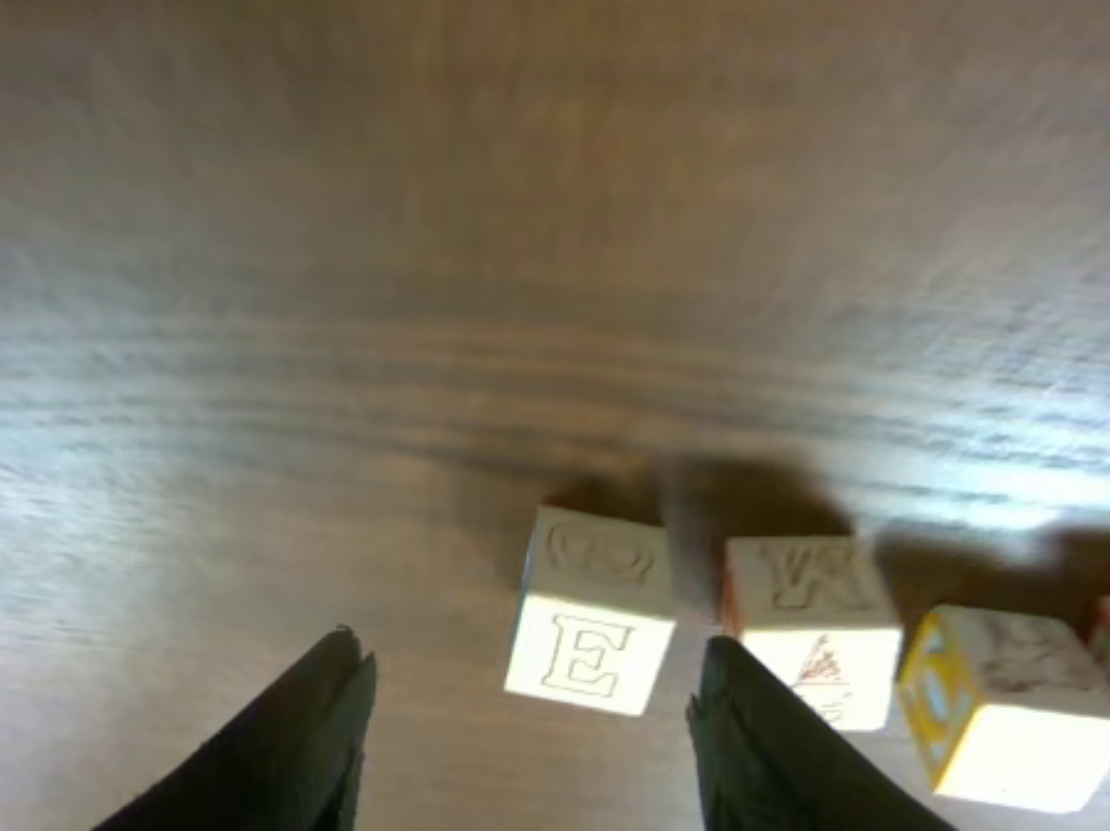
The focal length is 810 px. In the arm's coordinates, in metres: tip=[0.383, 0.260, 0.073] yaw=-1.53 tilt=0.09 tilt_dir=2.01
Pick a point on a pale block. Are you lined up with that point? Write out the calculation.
Pale block: pixel (597, 617)
Where the gripper would land: (561, 373)
Gap right in the picture ≈ 0.009 m
Gap up in the picture ≈ -0.038 m
Picture right, in the arm's axes = (cos(yaw), sin(yaw)) = (cos(-1.53), sin(-1.53)) = (0.041, -0.999)
Picture up, in the arm's axes = (-sin(yaw), cos(yaw)) = (0.999, 0.041)
Move = gap right × picture right + gap up × picture up = 0.009 × (0.041, -0.999) + (-0.038) × (0.999, 0.041) = (-0.038, -0.011) m
Target = tip + move = (0.383, 0.260) + (-0.038, -0.011) = (0.345, 0.249) m
Length of the move = √((-0.038)² + (-0.011)²) = 0.040 m
Lined up (within 0.02 m)? 0.040 ≥ 0.02, so no
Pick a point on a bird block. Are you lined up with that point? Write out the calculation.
Bird block: pixel (807, 604)
Where the gripper would land: (561, 373)
Gap right in the picture ≈ 0.051 m
Gap up in the picture ≈ -0.038 m
Picture right, in the arm's axes = (cos(yaw), sin(yaw)) = (cos(-1.53), sin(-1.53)) = (0.041, -0.999)
Picture up, in the arm's axes = (-sin(yaw), cos(yaw)) = (0.999, 0.041)
Move = gap right × picture right + gap up × picture up = 0.051 × (0.041, -0.999) + (-0.038) × (0.999, 0.041) = (-0.036, -0.053) m
Target = tip + move = (0.383, 0.260) + (-0.036, -0.053) = (0.347, 0.207) m
Length of the move = √((-0.036)² + (-0.053)²) = 0.064 m
Lined up (within 0.02 m)? 0.064 ≥ 0.02, so no
